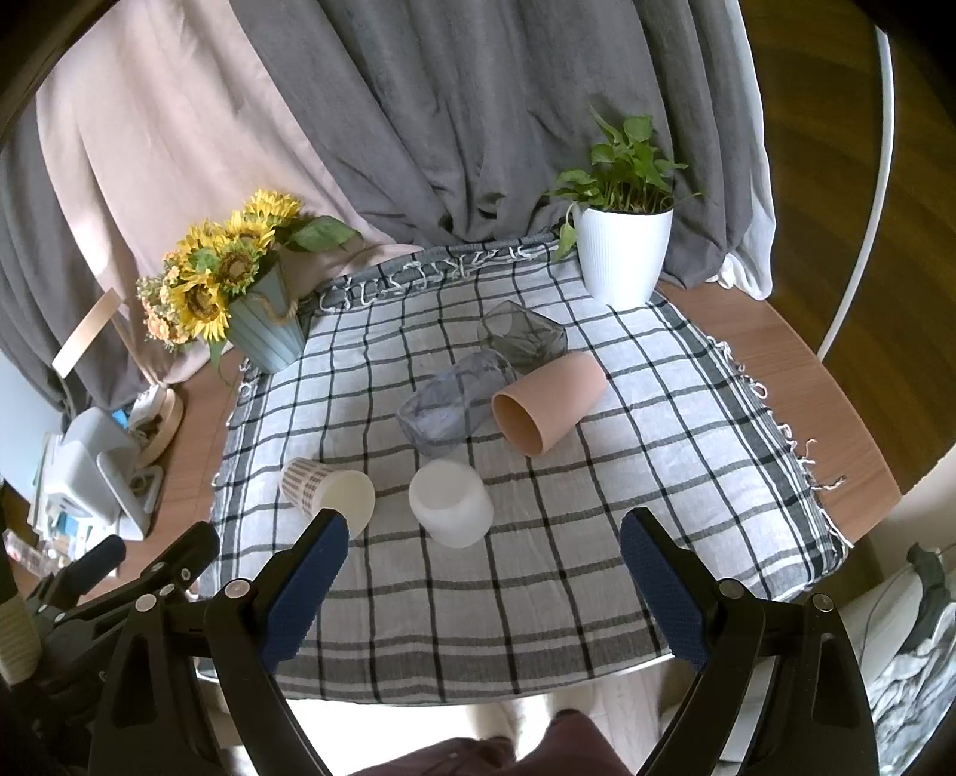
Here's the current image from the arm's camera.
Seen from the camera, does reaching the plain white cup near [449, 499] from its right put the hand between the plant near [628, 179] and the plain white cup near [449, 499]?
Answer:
yes
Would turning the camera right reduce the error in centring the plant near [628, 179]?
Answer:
yes
